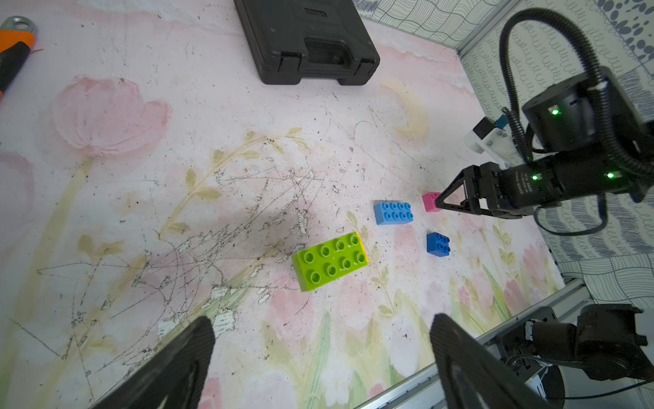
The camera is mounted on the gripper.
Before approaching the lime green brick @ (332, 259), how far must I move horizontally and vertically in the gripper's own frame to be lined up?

It's 0.4 inches right and 1.9 inches down.

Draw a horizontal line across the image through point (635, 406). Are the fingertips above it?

Yes.

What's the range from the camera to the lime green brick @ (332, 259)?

Approximately 8.0 inches.

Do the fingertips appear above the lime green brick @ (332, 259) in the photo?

No.

